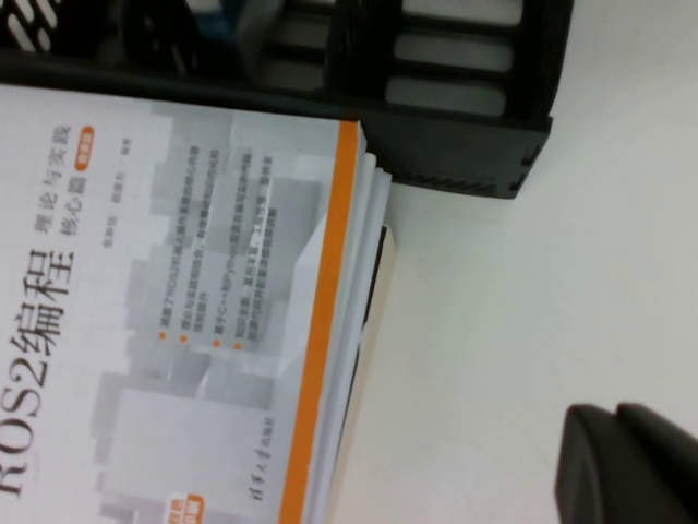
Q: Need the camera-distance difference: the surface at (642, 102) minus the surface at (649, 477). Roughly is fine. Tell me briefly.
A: About 25 cm.
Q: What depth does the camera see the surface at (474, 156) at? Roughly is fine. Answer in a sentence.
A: It's 28 cm away.
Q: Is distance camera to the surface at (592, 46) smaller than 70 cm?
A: yes
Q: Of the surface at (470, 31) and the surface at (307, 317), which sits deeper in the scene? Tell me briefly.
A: the surface at (470, 31)
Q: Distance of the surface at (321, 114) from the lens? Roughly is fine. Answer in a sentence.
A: The depth is 27 cm.
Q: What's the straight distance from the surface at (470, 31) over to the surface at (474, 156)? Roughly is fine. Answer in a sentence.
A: That's roughly 11 cm.
